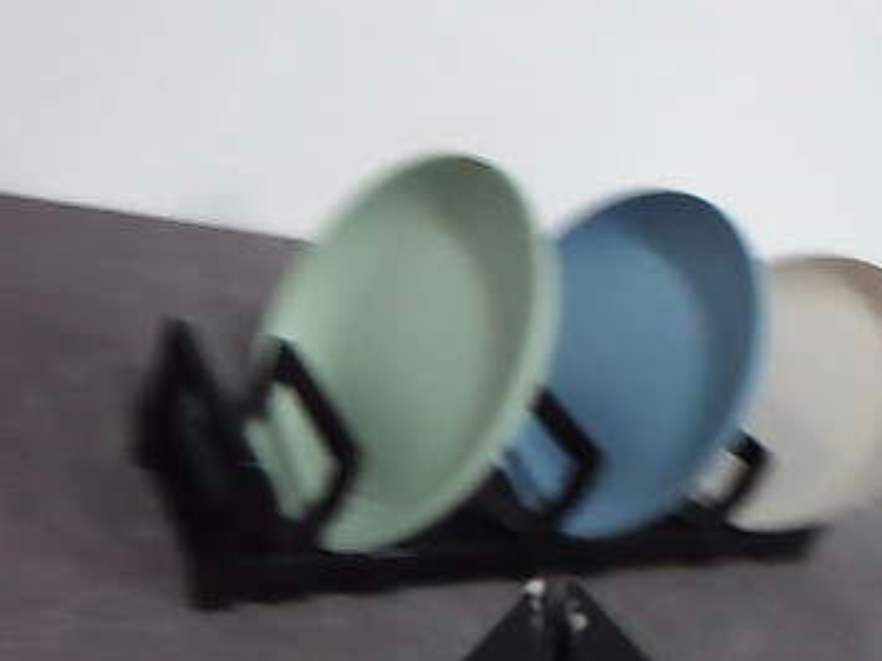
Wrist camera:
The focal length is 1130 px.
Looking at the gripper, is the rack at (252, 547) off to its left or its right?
left
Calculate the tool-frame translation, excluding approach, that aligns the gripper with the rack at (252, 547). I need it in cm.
left: 13.2 cm, then down: 16.3 cm
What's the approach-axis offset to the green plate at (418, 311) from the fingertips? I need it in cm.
41.6 cm
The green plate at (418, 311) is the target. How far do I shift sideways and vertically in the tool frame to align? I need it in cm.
left: 6.7 cm, then down: 8.3 cm
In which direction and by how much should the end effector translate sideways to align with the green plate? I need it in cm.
left: 6.7 cm
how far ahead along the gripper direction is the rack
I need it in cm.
32.3 cm
